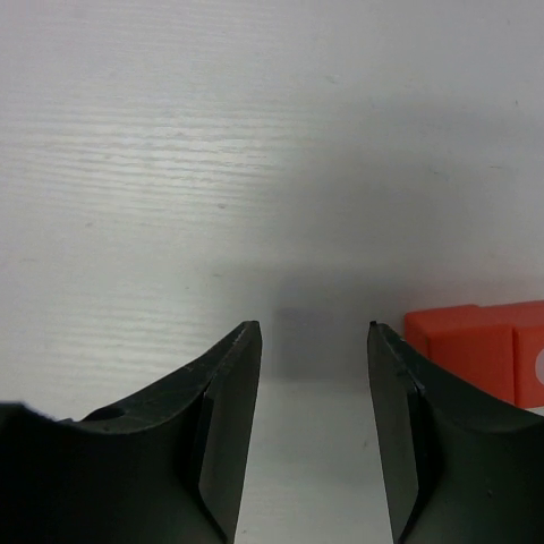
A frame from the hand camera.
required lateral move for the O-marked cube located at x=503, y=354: right
